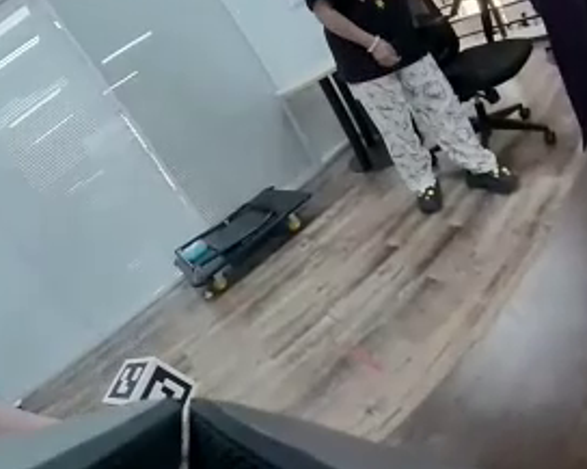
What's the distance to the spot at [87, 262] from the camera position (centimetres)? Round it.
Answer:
191 centimetres.
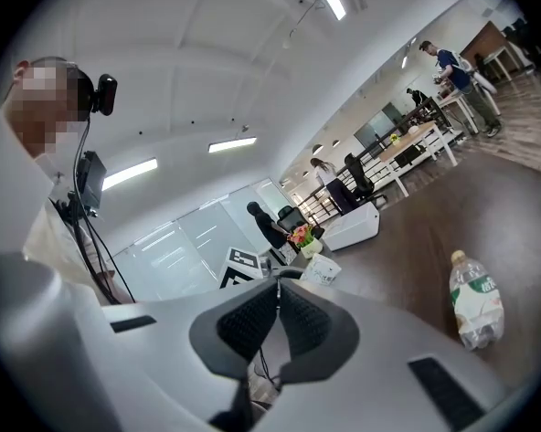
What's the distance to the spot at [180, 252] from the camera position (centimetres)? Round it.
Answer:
246 centimetres.
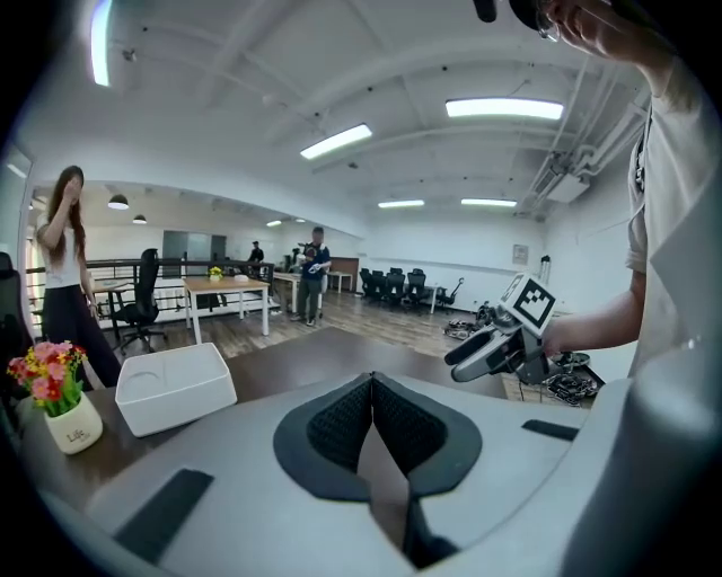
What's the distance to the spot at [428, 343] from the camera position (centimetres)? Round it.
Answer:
257 centimetres.
